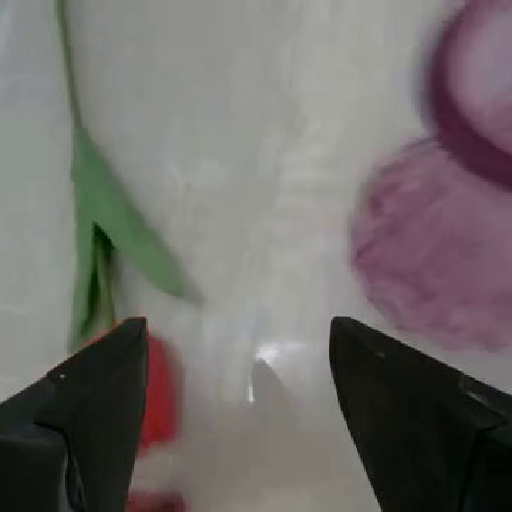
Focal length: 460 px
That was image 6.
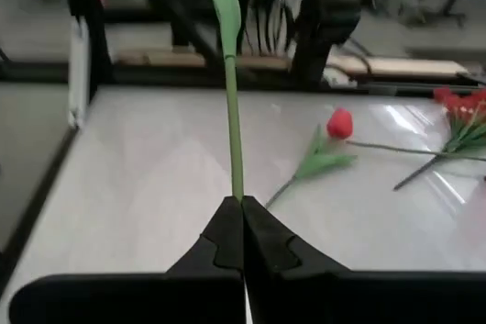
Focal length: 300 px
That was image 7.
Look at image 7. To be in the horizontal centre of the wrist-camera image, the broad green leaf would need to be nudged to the left.
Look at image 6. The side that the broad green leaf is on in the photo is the left.
